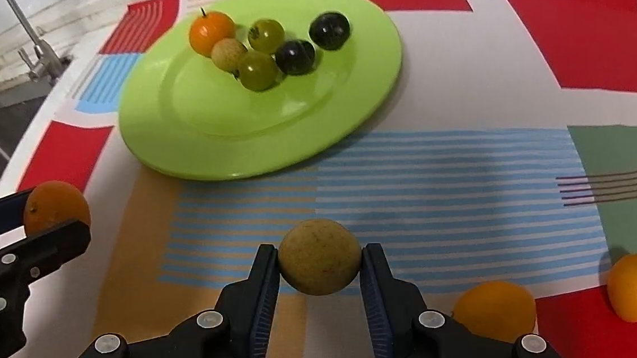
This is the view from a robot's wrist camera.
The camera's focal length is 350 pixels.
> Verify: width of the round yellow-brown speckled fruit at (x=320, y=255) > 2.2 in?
no
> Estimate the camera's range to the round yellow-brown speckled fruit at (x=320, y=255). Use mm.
roughly 102 mm
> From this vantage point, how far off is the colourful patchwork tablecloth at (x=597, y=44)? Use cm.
roughly 23.4 cm
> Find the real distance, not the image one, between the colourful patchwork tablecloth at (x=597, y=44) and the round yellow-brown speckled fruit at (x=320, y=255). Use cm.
roughly 32.1 cm
